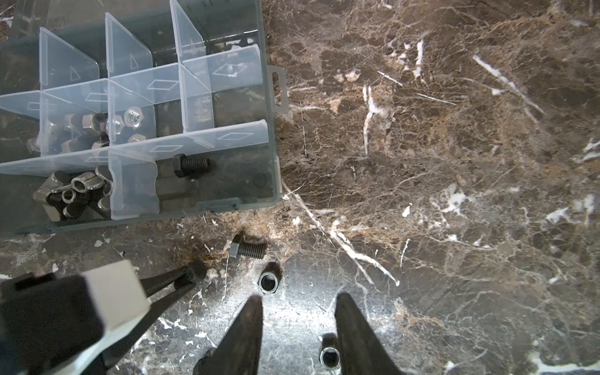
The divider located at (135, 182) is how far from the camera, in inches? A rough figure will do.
8in
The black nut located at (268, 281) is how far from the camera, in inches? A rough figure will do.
9in
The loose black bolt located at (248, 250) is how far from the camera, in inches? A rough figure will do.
9in
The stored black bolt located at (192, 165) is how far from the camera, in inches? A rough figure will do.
9in
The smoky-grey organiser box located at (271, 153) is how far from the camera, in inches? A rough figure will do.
7in
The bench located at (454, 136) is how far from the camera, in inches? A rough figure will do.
8in
